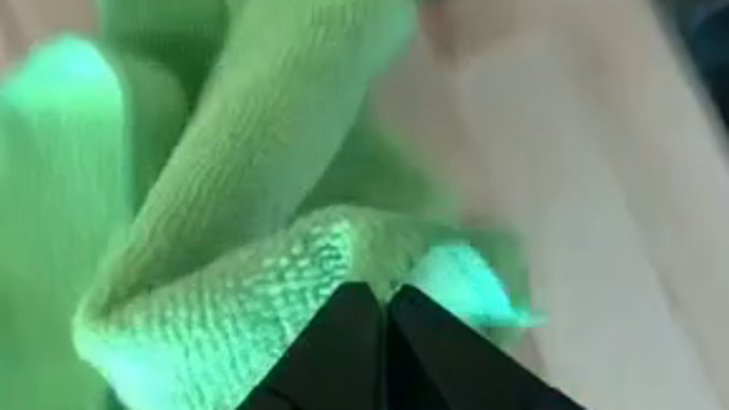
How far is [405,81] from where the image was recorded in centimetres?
27.8

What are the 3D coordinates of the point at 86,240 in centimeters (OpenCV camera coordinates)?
(-7.7, 1.0, 22.0)

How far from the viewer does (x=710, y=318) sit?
0.972 ft

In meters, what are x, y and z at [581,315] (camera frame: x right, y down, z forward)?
(0.073, 0.037, 0.281)

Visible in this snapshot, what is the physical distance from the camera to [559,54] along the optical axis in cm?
29.9

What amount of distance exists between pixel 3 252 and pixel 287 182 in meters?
0.09

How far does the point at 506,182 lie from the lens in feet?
0.93

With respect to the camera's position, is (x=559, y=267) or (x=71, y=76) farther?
(x=559, y=267)

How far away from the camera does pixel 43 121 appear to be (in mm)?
226

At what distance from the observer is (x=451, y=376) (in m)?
0.08

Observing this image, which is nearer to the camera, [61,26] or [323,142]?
[323,142]

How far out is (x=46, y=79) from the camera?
0.23 metres

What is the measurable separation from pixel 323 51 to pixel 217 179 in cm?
4.1

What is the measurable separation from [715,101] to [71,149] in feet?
0.77

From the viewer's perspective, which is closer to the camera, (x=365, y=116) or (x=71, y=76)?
(x=71, y=76)

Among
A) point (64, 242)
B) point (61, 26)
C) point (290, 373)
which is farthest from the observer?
point (61, 26)

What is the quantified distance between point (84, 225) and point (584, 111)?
7.01 inches

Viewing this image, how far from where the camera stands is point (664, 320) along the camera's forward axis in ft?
0.95

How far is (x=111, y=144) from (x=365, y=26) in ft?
0.26

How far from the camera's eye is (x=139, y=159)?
21.5 centimetres

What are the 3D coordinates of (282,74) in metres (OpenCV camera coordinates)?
(-0.019, -0.030, 0.188)

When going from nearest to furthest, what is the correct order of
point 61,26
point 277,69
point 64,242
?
point 277,69 → point 64,242 → point 61,26

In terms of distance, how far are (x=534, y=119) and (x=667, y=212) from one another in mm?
60
